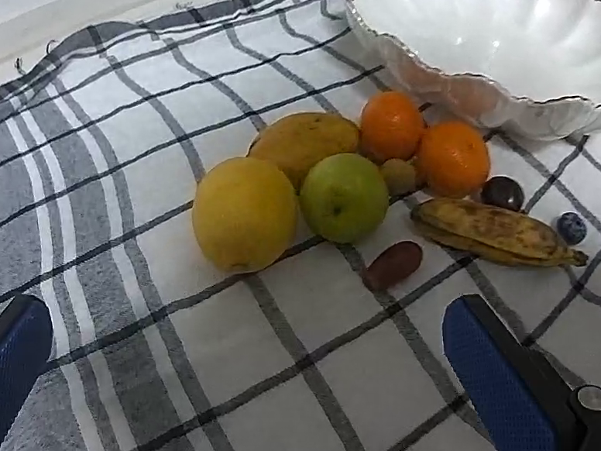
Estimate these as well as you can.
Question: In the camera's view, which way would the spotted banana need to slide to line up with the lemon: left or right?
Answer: Left.

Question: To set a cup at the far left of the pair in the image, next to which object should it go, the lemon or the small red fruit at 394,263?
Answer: The lemon.

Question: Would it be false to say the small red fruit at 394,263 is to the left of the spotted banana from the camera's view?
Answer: No.

